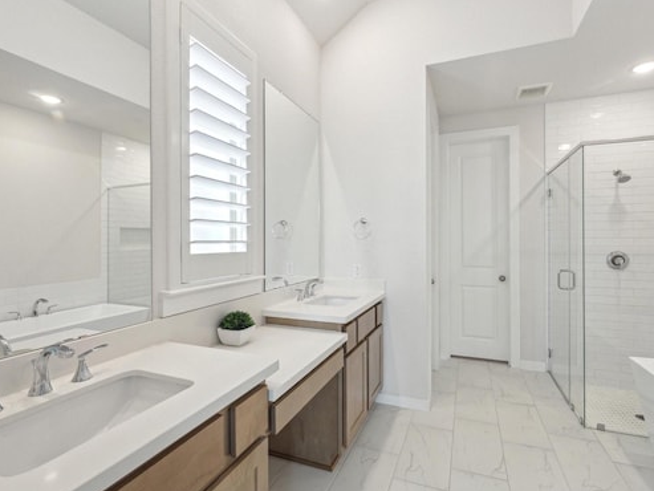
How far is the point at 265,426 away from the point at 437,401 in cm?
202

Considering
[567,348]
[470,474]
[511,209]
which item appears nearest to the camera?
[470,474]

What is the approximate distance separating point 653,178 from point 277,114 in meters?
3.06

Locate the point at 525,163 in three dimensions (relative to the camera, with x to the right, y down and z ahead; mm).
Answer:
(2021, -824, 3398)

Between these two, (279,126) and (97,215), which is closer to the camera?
(97,215)

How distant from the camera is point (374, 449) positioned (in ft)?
6.91

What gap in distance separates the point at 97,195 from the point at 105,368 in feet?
2.01

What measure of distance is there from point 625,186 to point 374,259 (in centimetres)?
222

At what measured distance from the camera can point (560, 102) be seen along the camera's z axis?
10.7 ft

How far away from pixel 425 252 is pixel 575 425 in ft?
5.19

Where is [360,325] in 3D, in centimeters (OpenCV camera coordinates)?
(22, 51, 216)

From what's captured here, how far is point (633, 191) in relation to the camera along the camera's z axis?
2785mm

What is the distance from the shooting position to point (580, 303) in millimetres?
2637

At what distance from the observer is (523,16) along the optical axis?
7.89 feet

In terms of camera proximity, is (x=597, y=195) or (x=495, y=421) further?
(x=597, y=195)

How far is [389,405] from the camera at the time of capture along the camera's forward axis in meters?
2.69

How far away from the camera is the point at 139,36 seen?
1.41 metres

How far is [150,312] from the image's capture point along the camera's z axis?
1.43 m

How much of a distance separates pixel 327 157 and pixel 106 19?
6.00 ft

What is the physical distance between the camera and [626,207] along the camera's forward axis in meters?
2.80

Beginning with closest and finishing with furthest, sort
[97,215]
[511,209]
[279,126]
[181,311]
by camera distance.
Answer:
[97,215] < [181,311] < [279,126] < [511,209]

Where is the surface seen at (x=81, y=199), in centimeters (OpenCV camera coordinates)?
(-85, -16, 121)

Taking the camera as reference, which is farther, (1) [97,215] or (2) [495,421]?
(2) [495,421]
